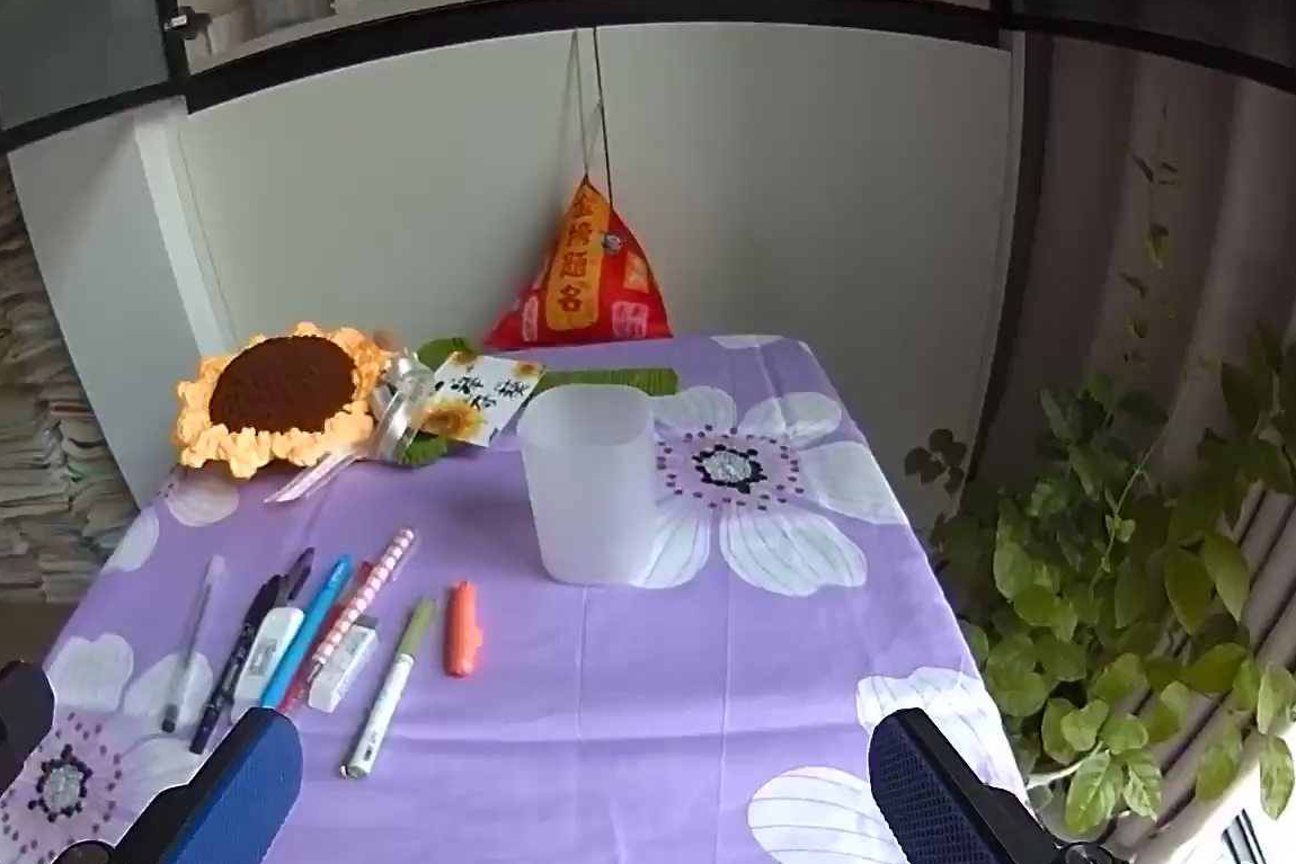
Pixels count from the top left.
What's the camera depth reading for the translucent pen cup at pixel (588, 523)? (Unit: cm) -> 36.7
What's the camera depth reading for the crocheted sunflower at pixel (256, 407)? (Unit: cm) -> 49.5
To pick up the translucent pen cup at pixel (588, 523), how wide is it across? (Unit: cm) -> 6.7
